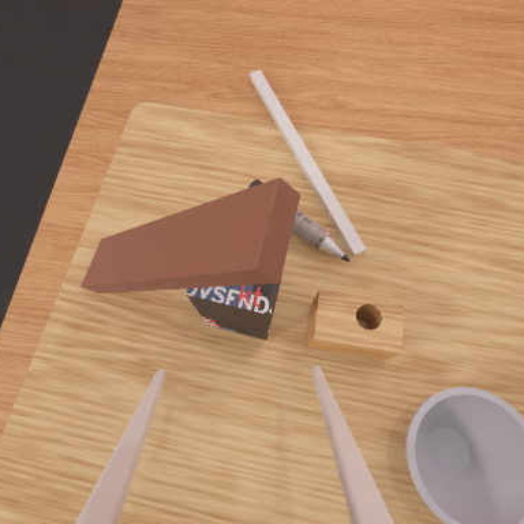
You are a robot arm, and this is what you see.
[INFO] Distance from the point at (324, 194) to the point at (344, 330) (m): 0.138 meters
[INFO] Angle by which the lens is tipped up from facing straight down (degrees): 20 deg
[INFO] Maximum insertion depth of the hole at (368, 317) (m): 0.036 meters
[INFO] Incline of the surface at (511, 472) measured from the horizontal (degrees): 59 deg
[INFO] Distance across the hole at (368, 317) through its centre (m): 0.019 meters
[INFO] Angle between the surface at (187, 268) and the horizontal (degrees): 45 deg
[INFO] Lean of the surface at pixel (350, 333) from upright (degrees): 90 deg
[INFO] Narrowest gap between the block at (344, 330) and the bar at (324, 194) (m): 0.047 meters
